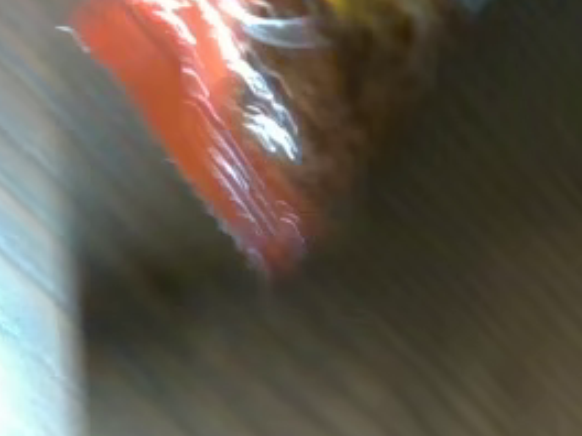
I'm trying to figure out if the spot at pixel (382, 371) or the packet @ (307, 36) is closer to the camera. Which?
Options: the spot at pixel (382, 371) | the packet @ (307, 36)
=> the packet @ (307, 36)
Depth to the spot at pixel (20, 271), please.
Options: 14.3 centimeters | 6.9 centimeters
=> 14.3 centimeters
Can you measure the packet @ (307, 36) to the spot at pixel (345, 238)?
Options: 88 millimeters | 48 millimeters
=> 48 millimeters
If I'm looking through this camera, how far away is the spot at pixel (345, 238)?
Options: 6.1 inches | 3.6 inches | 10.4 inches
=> 6.1 inches
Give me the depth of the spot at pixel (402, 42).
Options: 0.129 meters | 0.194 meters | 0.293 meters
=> 0.129 meters
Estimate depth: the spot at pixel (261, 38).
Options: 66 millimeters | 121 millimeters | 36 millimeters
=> 121 millimeters
